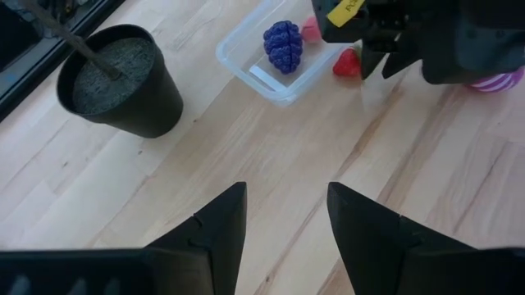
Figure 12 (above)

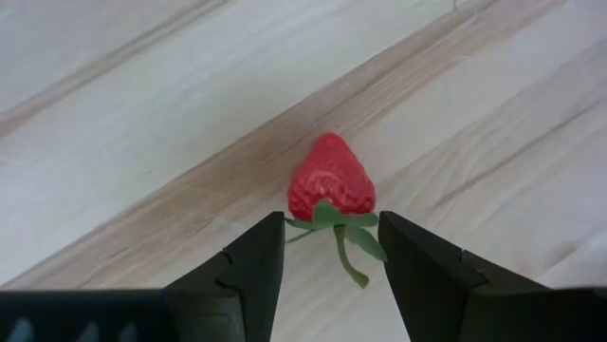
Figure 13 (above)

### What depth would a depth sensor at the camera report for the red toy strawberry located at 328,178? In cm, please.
10.2 centimetres

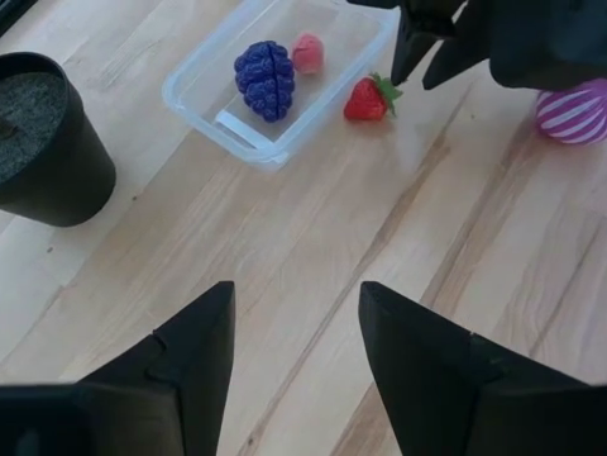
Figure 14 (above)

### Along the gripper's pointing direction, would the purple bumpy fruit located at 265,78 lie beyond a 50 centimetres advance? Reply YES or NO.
NO

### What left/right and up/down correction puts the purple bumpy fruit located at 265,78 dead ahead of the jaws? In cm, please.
0.9 centimetres to the left and 5.9 centimetres up

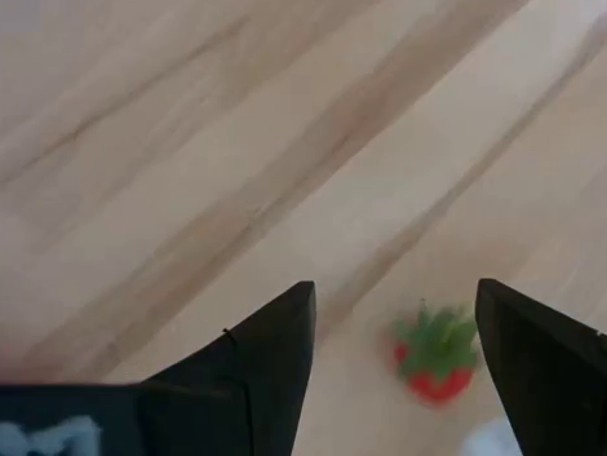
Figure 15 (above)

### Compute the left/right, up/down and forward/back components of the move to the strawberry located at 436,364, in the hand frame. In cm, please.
2.2 centimetres to the right, 5.5 centimetres down and 4.1 centimetres forward

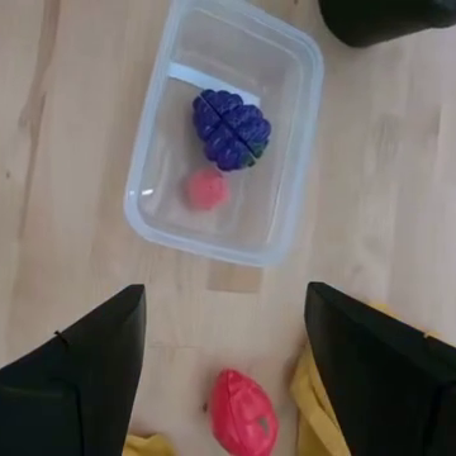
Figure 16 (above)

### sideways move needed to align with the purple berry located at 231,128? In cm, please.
2.2 centimetres to the right

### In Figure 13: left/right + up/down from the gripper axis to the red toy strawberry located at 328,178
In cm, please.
0.3 centimetres to the left and 1.9 centimetres up

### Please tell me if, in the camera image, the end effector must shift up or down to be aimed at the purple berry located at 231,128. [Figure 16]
Up

